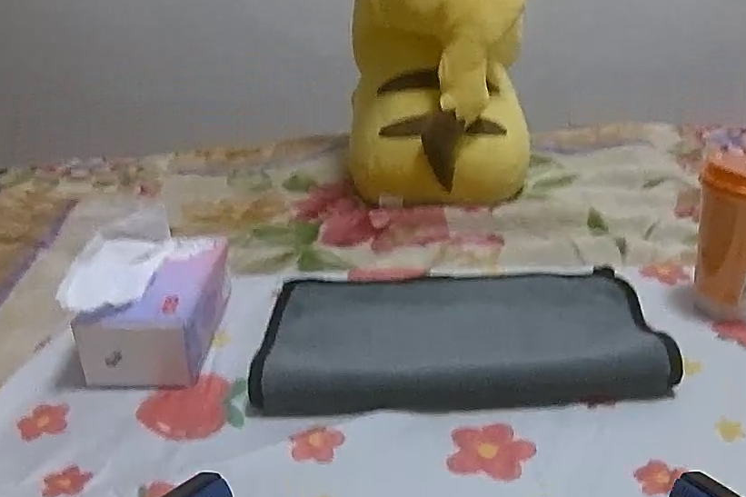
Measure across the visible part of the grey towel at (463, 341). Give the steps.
Real span ≈ 29.9 cm
Endpoints: (259, 349), (666, 334)
Span in the image = √((666 - 259)² + (349 - 334)²) = 407 px
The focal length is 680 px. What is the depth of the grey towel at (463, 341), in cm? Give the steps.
Depth = focal length × real span / span in the image = 680 × 29.9 / 407 = 50.0 cm
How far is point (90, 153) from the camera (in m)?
1.715
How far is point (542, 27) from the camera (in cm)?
174.3
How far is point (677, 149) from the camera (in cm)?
109.3
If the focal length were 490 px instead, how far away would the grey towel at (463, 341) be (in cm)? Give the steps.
Depth = focal length × real span / span in the image = 490 × 29.9 / 407 = 36.0 cm
